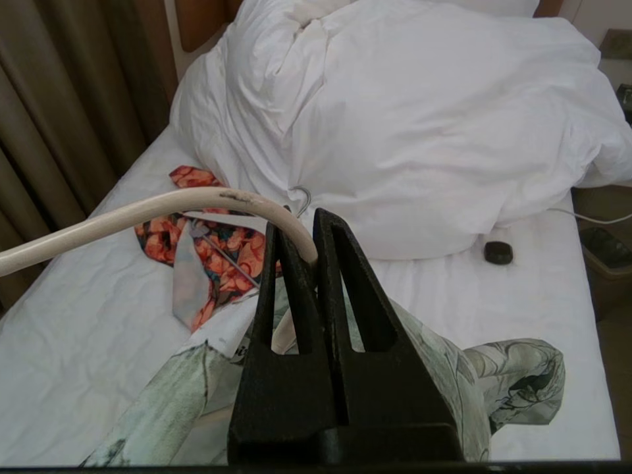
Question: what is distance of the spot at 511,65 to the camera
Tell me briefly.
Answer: About 34.8 inches.

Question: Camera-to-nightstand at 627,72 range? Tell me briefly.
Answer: That's 55.9 inches.

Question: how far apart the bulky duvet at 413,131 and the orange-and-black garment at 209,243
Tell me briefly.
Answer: I get 20.0 inches.

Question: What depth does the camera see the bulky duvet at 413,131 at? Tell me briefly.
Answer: 33.2 inches or so.

